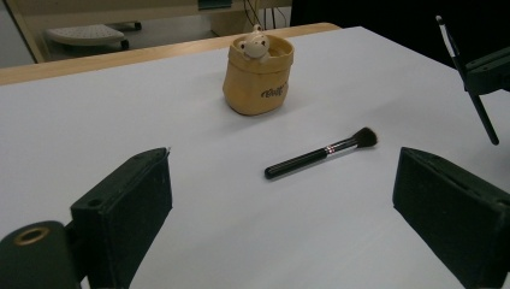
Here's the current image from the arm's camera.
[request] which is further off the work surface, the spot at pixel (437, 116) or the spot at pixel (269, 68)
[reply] The spot at pixel (269, 68) is higher.
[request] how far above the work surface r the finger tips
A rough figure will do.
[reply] I'd estimate 12 centimetres.
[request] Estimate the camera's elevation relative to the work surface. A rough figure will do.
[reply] It's 20 centimetres up.
